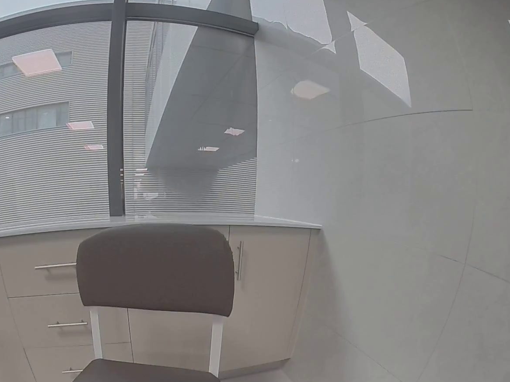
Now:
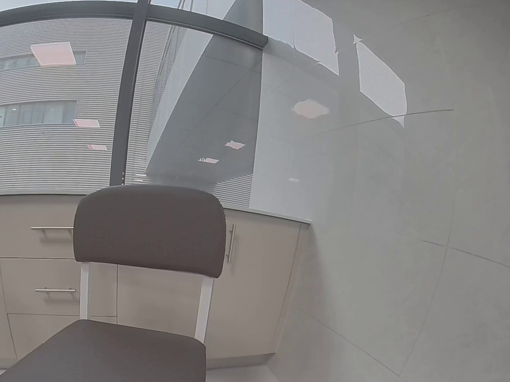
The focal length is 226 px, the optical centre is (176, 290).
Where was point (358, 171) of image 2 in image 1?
[369, 175]
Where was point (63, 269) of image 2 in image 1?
[72, 303]
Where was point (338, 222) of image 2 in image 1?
[350, 229]
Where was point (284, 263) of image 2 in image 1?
[295, 272]
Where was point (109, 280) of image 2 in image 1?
[119, 309]
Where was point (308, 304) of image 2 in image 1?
[321, 312]
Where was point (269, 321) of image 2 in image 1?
[283, 330]
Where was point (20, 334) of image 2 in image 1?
[39, 365]
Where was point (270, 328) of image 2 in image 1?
[284, 336]
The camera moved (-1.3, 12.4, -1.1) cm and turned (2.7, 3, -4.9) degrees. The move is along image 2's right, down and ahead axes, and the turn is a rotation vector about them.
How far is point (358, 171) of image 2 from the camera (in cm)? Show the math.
Match in image 1: (369, 175)
Lens distortion: too large to triangulate
Depth ≈ 61.3 cm
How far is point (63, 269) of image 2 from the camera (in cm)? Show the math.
Match in image 1: (72, 303)
Lens distortion: too large to triangulate
Depth ≈ 76.1 cm
